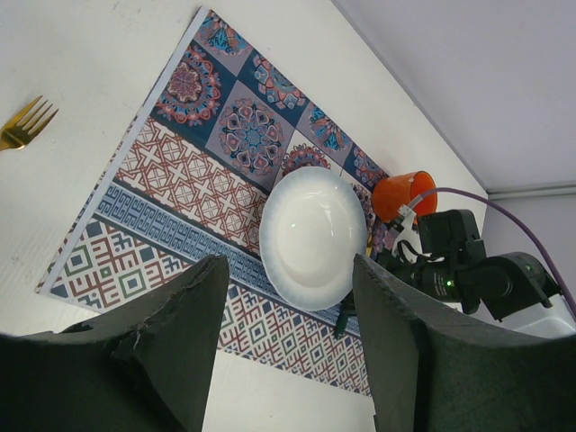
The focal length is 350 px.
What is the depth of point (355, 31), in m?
0.651
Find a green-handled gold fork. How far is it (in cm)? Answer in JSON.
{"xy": [22, 128], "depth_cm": 33.5}
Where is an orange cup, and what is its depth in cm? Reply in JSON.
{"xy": [394, 191], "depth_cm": 60.7}
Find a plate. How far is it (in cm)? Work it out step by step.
Position in the image: (312, 225)
Opposite edges: (313, 167), (313, 310)
Size in the image = 310 - 167 = 143 px
Real size ≈ 20.4 cm
Distance = focal length * real size / size in the image = 350 * 20.4 / 143 = 49.9 cm
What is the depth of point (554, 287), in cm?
39.4
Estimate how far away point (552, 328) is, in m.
0.364
